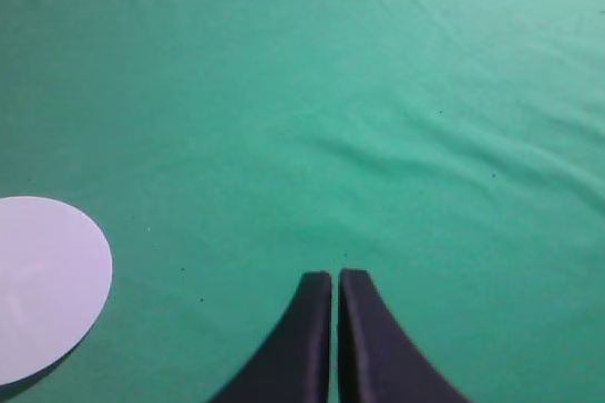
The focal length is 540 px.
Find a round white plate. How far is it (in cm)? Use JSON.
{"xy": [30, 289], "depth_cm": 31.8}
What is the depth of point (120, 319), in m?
0.316
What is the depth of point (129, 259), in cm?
33.7
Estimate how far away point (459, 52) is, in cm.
44.5
